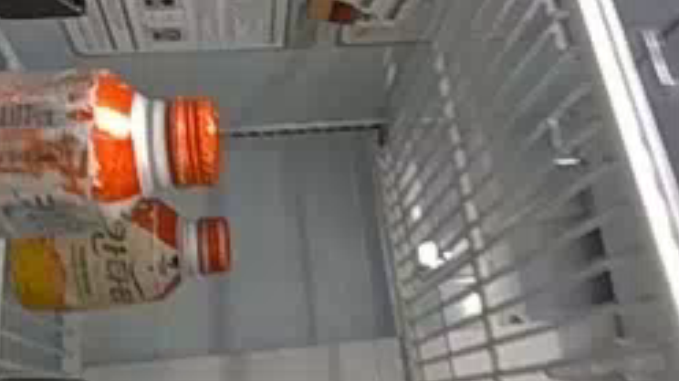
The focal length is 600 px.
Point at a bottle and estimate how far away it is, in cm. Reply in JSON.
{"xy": [4, 154], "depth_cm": 20.7}
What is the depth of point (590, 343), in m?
0.506
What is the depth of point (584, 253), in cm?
55.2
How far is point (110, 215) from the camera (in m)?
0.232
